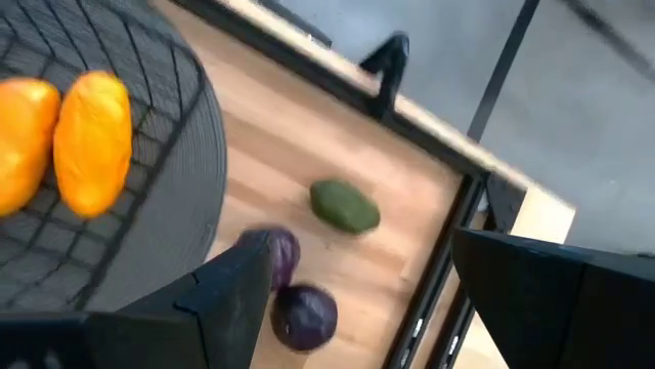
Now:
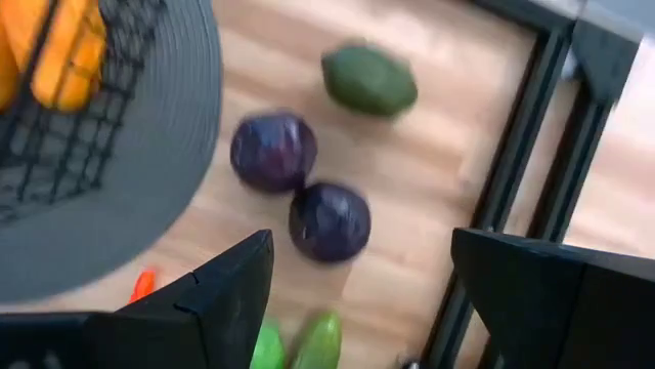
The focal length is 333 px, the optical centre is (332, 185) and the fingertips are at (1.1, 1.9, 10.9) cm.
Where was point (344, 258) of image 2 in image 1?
[315, 347]
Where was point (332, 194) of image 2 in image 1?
[310, 296]
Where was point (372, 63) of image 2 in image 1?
[349, 195]
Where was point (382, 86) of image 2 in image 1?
[355, 216]
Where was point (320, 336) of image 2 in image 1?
out of view
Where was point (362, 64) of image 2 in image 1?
[343, 197]
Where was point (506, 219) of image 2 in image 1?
[433, 309]
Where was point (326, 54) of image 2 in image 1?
[315, 184]
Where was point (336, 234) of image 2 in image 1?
[312, 330]
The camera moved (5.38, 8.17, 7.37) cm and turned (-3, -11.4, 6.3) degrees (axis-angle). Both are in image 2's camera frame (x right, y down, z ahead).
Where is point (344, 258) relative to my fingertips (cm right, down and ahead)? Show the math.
Match in image 1: (315, 347)
Lens distortion: small
Corrected for the turn = (315, 347) rotated by (3, 11.4, -6.3) degrees = (398, 325)
Disparity in y = 325 - 258 = 67 px
Pixels from centre = 325 - 185 = 140 px
Depth = (focal length · move down - pixels from centre · move ahead) / disparity = (333 · 8.17 - 140 · 7.37) / 67 = (2720.61 - 1031.8) / 67 = 1688.81 / 67 = 25.2 cm
Right of the camera = (x - centre x) · depth / focal length = (344 - 332) · 25.2 / 333 = 0.9 cm
Down from the camera = (y - centre y) · depth / focal length = (258 - 185) · 25.2 / 333 = 5.5 cm
From the fingertips = (right, down, depth) - fingertips = (0.9, 5.5, 25.2) - (1.1, 1.9, 10.9) = (-0.2, 3.6, 14.3) cm
Would closing now pinch that exact spot? no
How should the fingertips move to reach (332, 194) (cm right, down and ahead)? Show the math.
Match in image 1: (310, 296)
Lens distortion: small
Corrected for the turn = (310, 296) rotated by (3, 11.4, -6.3) degrees = (388, 276)
Disparity in y = 276 - 194 = 82 px
Pixels from centre = 276 - 185 = 91 px
Depth = (focal length · move down - pixels from centre · move ahead) / disparity = (333 · 8.17 - 91 · 7.37) / 82 = (2720.61 - 670.67) / 82 = 2049.94 / 82 = 25.0 cm
Right of the camera = (x - centre x) · depth / focal length = (332 - 332) · 25.0 / 333 = 0.0 cm
Down from the camera = (y - centre y) · depth / focal length = (194 - 185) · 25.0 / 333 = 0.7 cm
From the fingertips = (right, down, depth) - fingertips = (0.0, 0.7, 25.0) - (1.1, 1.9, 10.9) = (-1.1, -1.2, 14.1) cm
Would closing now pinch that exact spot? no
